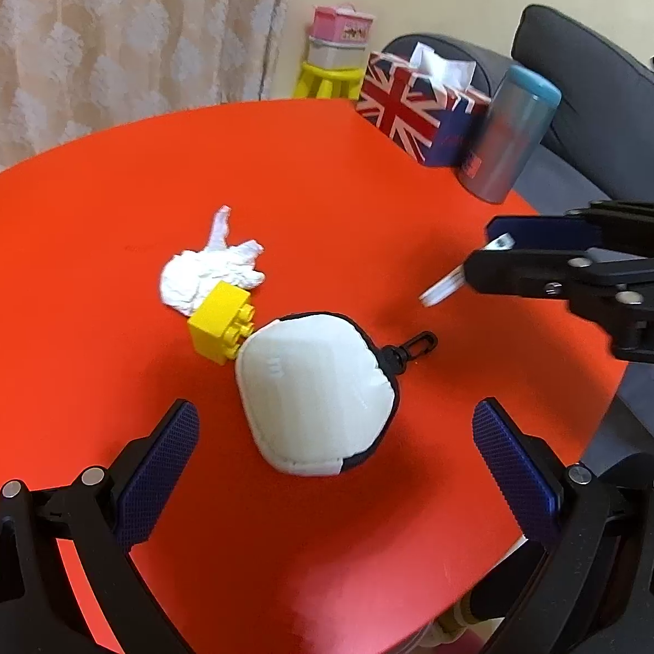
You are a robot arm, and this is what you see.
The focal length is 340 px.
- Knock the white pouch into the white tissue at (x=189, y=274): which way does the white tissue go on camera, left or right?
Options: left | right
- left
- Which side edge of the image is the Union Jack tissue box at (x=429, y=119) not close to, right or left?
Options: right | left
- left
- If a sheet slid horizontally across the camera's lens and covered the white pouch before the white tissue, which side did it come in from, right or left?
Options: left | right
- right
